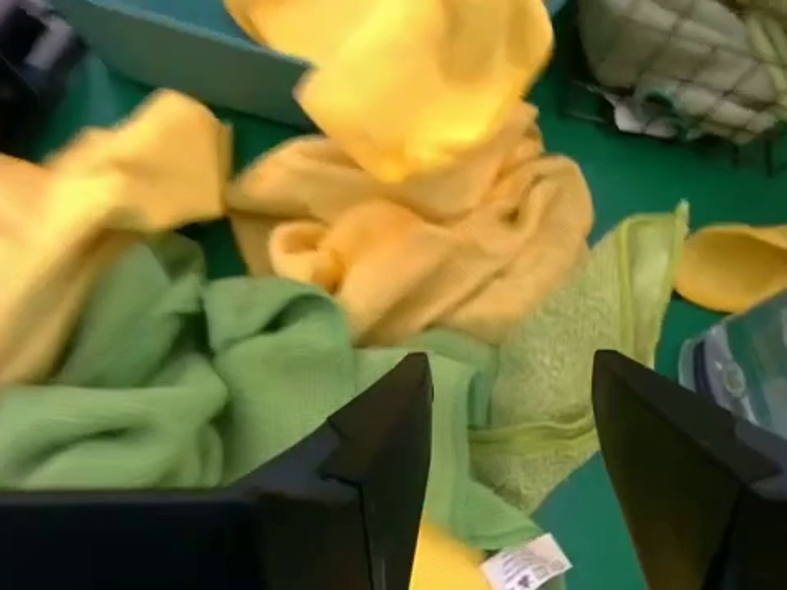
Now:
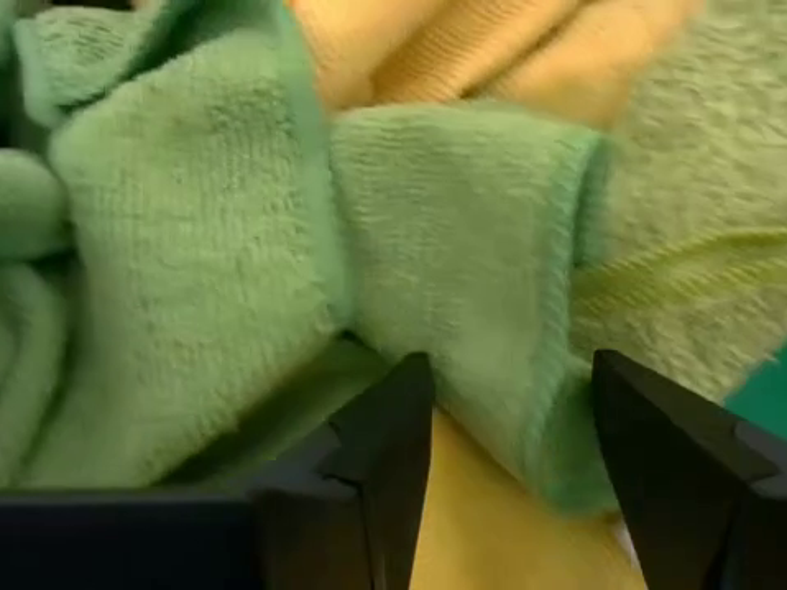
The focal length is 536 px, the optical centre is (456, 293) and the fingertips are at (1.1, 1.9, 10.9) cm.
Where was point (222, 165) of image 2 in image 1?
[305, 381]
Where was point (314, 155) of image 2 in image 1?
[348, 378]
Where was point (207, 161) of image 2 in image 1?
[298, 379]
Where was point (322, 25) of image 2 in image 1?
[355, 301]
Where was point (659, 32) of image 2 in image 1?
[526, 301]
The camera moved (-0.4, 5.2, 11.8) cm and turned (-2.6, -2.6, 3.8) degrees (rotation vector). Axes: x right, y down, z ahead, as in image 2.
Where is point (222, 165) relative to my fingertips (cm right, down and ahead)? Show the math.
Match in image 1: (305, 381)
Lens distortion: small
Without the rotation = (305, 381) rotated by (2.6, 2.6, -3.8) degrees = (337, 364)
Disparity in y = 364 - 165 = 199 px
Pixels from centre = 364 - 293 = 71 px
Depth = (focal length · move down - pixels from centre · move ahead) / disparity = (536 · 5.2 - 71 · 11.8) / 199 = (2787.2 - 837.8) / 199 = 1949.4 / 199 = 9.8 cm
Right of the camera = (x - centre x) · depth / focal length = (222 - 456) · 9.8 / 536 = -4.3 cm
Down from the camera = (y - centre y) · depth / focal length = (165 - 293) · 9.8 / 536 = -2.3 cm
Offset = (right, down, depth) - fingertips = (-4.3, -2.3, 9.8) - (1.1, 1.9, 10.9) = (-5.4, -4.2, -1.1) cm
Between the fingers? no
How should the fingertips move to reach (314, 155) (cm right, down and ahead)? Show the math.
Match in image 1: (348, 378)
Lens distortion: small
Without the rotation = (348, 378) rotated by (2.6, 2.6, -3.8) degrees = (379, 359)
Disparity in y = 359 - 155 = 204 px
Pixels from centre = 359 - 293 = 66 px
Depth = (focal length · move down - pixels from centre · move ahead) / disparity = (536 · 5.2 - 66 · 11.8) / 204 = (2787.2 - 778.8) / 204 = 2008.4 / 204 = 9.8 cm
Right of the camera = (x - centre x) · depth / focal length = (314 - 456) · 9.8 / 536 = -2.6 cm
Down from the camera = (y - centre y) · depth / focal length = (155 - 293) · 9.8 / 536 = -2.5 cm
Offset = (right, down, depth) - fingertips = (-2.6, -2.5, 9.8) - (1.1, 1.9, 10.9) = (-3.7, -4.4, -1.1) cm
Between the fingers? no
